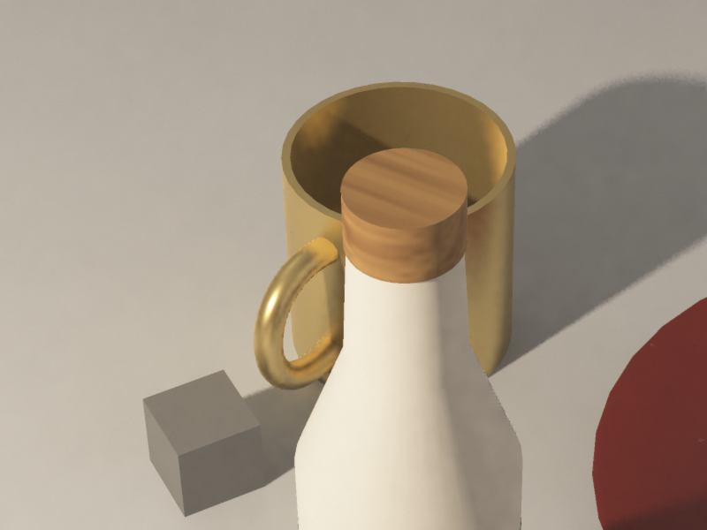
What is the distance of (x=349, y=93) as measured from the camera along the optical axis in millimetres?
830

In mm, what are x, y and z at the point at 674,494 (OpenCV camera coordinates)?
(106, 76, 780)

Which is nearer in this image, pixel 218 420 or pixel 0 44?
pixel 218 420

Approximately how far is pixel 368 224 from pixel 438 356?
0.148 feet

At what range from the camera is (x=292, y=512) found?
79.3 centimetres

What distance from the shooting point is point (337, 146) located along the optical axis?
841 millimetres

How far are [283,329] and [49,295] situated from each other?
0.131 m

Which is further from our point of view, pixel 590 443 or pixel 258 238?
pixel 258 238

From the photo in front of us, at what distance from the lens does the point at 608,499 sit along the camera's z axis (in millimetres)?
767

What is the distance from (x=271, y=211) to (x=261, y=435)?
0.146 metres

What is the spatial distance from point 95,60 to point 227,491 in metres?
0.258

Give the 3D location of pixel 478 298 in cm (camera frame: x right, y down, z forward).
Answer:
(4.3, 1.1, 80.8)

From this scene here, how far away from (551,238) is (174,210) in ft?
0.477

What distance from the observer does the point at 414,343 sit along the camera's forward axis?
22.52 inches

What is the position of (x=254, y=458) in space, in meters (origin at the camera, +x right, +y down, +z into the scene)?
(-0.033, 0.065, 0.791)

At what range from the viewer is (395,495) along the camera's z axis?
59.4 cm

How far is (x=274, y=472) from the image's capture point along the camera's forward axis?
2.649ft

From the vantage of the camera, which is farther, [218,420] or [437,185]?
[218,420]

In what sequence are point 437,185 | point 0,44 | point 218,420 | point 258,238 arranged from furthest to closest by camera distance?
point 0,44 → point 258,238 → point 218,420 → point 437,185

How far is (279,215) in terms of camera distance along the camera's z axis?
0.908 metres

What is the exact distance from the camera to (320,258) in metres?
0.783

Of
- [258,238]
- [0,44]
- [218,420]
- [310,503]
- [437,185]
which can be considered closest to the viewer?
[437,185]

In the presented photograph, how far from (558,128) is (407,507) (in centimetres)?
37.3
